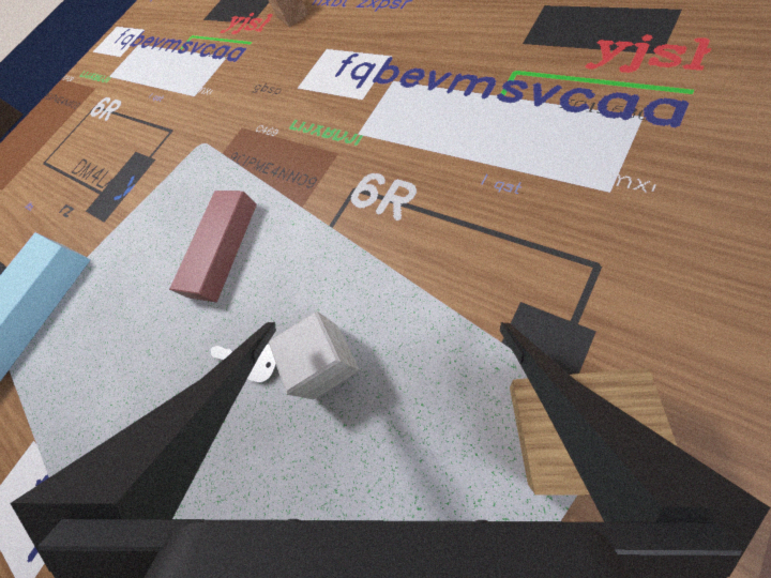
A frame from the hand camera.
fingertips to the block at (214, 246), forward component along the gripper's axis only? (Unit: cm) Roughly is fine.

Approximately 9 cm.

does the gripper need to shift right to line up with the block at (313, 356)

No.

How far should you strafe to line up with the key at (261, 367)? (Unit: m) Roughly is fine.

0.08 m left.

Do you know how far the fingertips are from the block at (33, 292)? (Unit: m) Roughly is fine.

Approximately 0.30 m.

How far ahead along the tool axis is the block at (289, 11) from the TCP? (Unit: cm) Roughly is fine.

Approximately 28 cm.

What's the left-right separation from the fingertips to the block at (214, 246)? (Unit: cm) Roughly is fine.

12 cm left.

